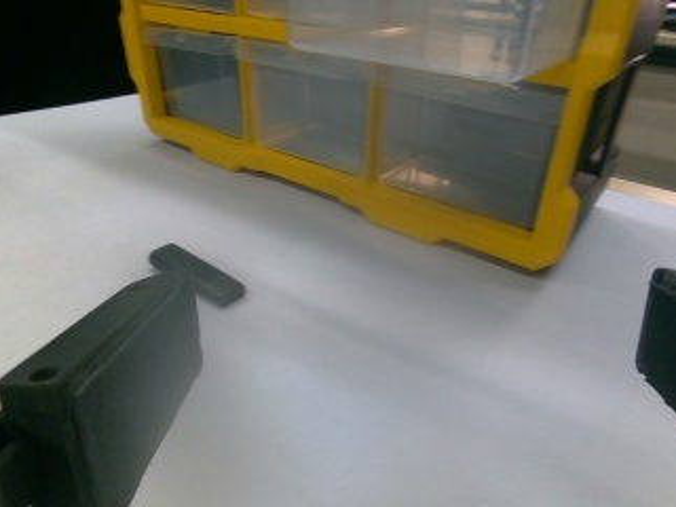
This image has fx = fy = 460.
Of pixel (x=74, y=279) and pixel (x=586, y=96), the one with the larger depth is pixel (x=74, y=279).
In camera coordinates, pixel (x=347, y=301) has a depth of 244 mm.
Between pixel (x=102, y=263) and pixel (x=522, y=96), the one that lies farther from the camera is pixel (x=102, y=263).
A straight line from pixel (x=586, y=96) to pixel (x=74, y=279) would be 279 mm long.
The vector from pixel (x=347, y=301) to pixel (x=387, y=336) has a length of 34 mm.
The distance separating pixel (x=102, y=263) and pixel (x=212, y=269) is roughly 69 mm.
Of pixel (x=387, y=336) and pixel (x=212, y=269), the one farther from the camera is pixel (x=212, y=269).
